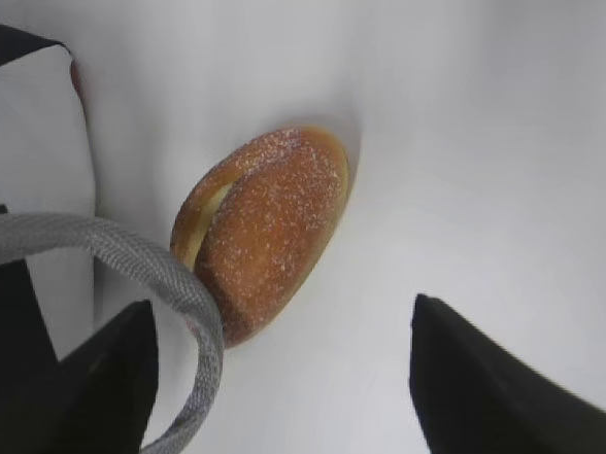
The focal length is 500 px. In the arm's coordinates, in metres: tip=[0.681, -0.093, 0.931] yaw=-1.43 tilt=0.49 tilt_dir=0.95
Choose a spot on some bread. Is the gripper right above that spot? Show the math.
Bread: pixel (269, 228)
Going straight down, the gripper lands at: (377, 252)
Gap right in the picture ~ -0.035 m
Gap up in the picture ~ 0.017 m
Picture right, in the arm's axes = (cos(yaw), sin(yaw)) = (cos(-1.43), sin(-1.43)) = (0.140, -0.990)
Picture up, in the arm's axes = (-sin(yaw), cos(yaw)) = (0.990, 0.140)
Move = gap right * picture right + gap up * picture up = -0.035 * (0.140, -0.990) + 0.017 * (0.990, 0.140) = (0.012, 0.037) m
New position = tip + move = (0.681, -0.093) + (0.012, 0.037) = (0.693, -0.056) m
Distance to move = sqrt(0.012**2 + 0.037**2) = 0.039 m
Lined up (within 0.02 m)? 0.039 >= 0.02, so no
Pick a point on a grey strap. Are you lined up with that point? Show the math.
Grey strap: pixel (152, 268)
Going straight down, the gripper lands at: (377, 252)
Gap right in the picture ~ -0.065 m
Gap up in the picture ~ 0.005 m (as if seen from straight overhead; perspective puts the point's pixel below the landing spot)
Picture right, in the arm's axes = (cos(yaw), sin(yaw)) = (cos(-1.43), sin(-1.43)) = (0.140, -0.990)
Picture up, in the arm's axes = (-sin(yaw), cos(yaw)) = (0.990, 0.140)
Move = gap right * picture right + gap up * picture up = -0.065 * (0.140, -0.990) + 0.005 * (0.990, 0.140) = (-0.004, 0.065) m
New position = tip + move = (0.681, -0.093) + (-0.004, 0.065) = (0.677, -0.028) m
Distance to move = sqrt((-0.004)**2 + 0.065**2) = 0.065 m
Lined up (within 0.02 m)? 0.065 >= 0.02, so no
